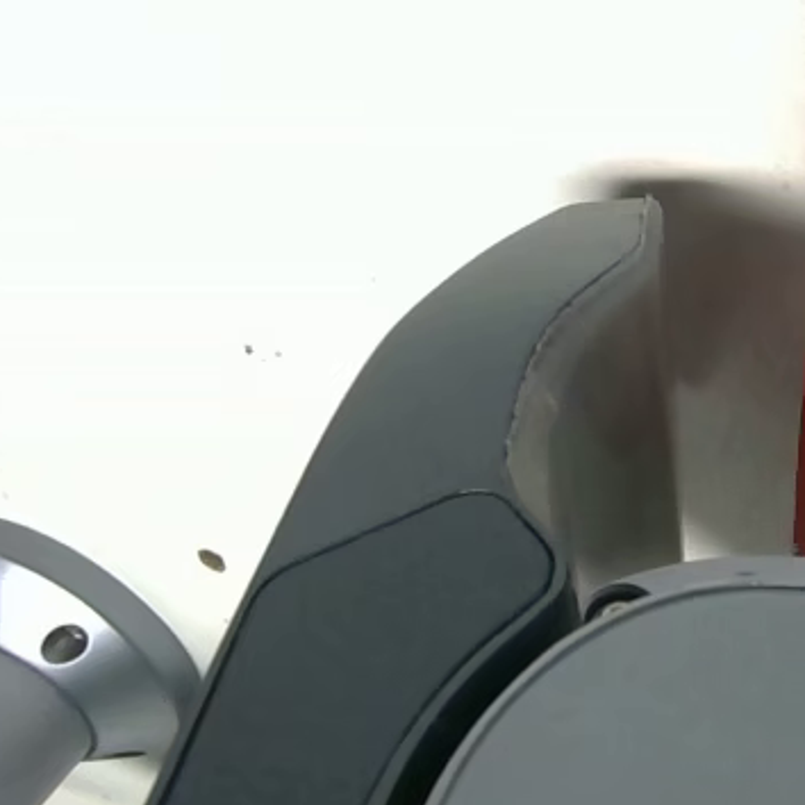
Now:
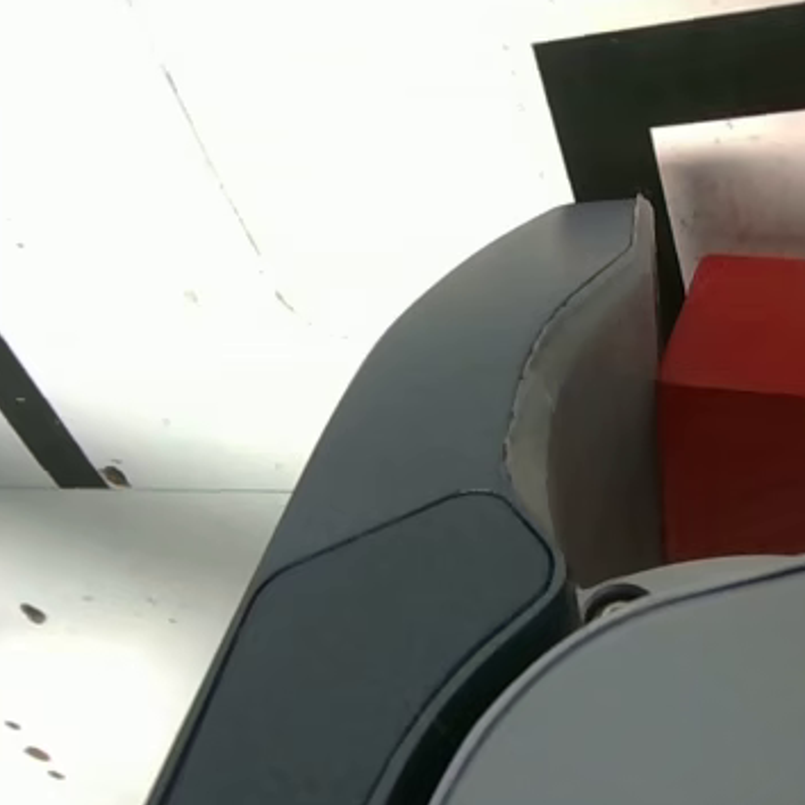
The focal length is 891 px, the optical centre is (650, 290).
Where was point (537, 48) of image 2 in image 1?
out of view
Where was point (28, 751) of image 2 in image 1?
out of view
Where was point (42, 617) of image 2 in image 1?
out of view
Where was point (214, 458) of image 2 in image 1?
out of view
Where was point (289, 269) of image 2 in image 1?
out of view
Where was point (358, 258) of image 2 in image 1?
out of view
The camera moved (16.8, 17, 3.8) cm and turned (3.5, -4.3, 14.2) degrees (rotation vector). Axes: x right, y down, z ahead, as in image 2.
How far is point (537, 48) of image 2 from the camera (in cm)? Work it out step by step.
Same point in image 1: out of view, so can't triangulate
Estimated depth ≈ 15.8 cm
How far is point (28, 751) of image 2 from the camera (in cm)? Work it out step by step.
Same point in image 1: out of view, so can't triangulate
Estimated depth ≈ 38.1 cm
